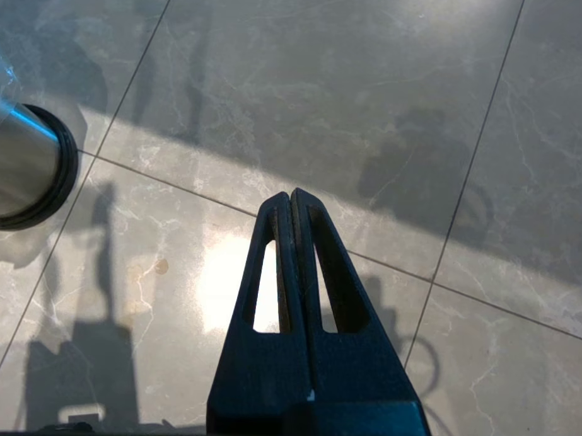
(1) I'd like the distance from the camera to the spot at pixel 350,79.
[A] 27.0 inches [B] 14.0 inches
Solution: [A]
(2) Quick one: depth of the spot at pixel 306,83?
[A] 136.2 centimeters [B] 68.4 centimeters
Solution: [B]
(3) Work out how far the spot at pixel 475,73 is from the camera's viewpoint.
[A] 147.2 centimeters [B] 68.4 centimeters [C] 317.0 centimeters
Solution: [B]
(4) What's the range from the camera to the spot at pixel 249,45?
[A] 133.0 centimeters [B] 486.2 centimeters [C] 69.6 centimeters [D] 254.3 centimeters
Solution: [C]
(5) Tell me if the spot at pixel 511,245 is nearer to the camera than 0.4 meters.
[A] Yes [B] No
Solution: [B]
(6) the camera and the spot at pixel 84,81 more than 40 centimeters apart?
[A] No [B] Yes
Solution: [B]
